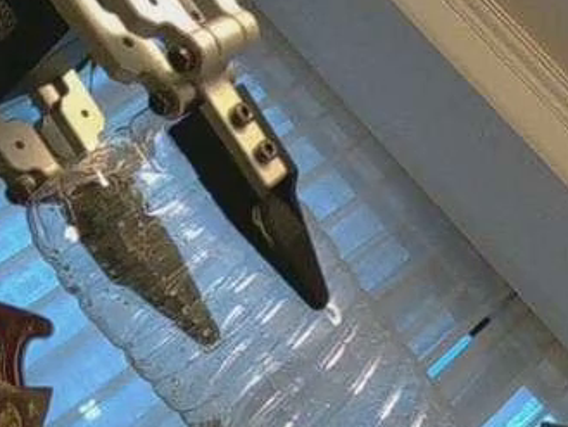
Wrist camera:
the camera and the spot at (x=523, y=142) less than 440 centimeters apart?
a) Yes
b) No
a)
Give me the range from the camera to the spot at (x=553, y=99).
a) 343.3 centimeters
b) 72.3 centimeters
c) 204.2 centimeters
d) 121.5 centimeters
c)
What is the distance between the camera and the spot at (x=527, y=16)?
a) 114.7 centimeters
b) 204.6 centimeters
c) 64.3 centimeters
b)
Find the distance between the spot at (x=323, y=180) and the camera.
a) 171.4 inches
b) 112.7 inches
b)
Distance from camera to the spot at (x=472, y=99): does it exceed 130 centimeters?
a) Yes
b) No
a)
